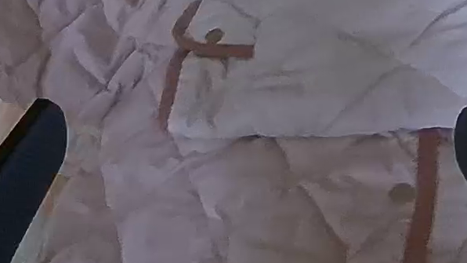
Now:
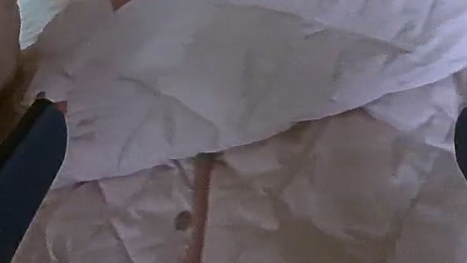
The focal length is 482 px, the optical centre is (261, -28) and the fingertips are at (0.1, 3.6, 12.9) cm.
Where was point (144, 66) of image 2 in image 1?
[372, 28]
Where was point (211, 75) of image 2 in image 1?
[457, 52]
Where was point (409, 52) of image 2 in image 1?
out of view
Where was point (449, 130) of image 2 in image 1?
out of view
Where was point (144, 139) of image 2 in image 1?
[377, 101]
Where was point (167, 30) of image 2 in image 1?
out of view
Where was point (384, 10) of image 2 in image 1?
out of view
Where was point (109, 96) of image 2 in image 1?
[321, 50]
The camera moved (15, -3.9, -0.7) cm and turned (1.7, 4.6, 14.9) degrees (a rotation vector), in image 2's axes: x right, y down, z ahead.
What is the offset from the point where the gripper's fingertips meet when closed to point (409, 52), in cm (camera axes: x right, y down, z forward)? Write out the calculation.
In image 1: out of view, so can't triangulate
Estimated depth: about 24.6 cm
Right of the camera: about 7.9 cm
Down from the camera: about 4.3 cm
Offset = (right, down, depth) - fingertips = (7.9, 4.3, 24.6) - (0.1, 3.6, 12.9) = (7.8, 0.7, 11.7) cm
If I closed now, would that point be between the fingertips? no
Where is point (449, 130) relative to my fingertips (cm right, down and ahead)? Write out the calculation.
In image 1: out of view, so can't triangulate
Estimated depth: about 22.4 cm
Right of the camera: about 9.6 cm
Down from the camera: about 8.1 cm
Offset = (right, down, depth) - fingertips = (9.6, 8.1, 22.4) - (0.1, 3.6, 12.9) = (9.5, 4.5, 9.5) cm
If I closed now, would that point be between the fingertips? no
